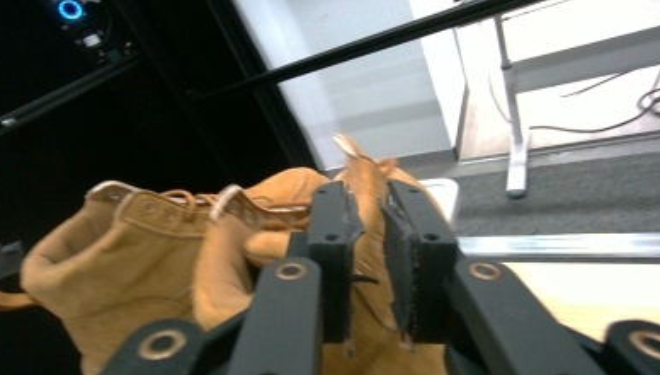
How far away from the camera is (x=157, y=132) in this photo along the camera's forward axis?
1367 millimetres

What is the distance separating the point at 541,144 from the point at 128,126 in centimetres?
167.9

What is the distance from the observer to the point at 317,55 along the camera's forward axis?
109.9cm

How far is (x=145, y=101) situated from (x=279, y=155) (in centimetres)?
52.8

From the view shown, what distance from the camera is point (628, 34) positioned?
4.308 ft

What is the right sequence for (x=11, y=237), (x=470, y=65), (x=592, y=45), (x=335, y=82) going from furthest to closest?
(x=470, y=65) → (x=335, y=82) → (x=592, y=45) → (x=11, y=237)

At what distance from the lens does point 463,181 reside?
164.3cm

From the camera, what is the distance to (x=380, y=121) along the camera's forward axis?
1826mm

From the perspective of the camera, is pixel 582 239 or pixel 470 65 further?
pixel 470 65

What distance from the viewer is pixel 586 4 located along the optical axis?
181.5 centimetres

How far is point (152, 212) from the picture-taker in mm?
262

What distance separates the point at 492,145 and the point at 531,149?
0.595 ft

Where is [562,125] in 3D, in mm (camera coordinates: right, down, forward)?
(1064, -284, 1673)

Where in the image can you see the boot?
(230, 242)

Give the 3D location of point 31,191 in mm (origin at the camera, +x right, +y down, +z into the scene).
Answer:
(-858, 12, 1065)

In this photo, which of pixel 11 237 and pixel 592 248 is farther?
pixel 592 248

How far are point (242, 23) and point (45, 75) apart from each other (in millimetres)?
793

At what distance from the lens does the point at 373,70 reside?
1.66 meters
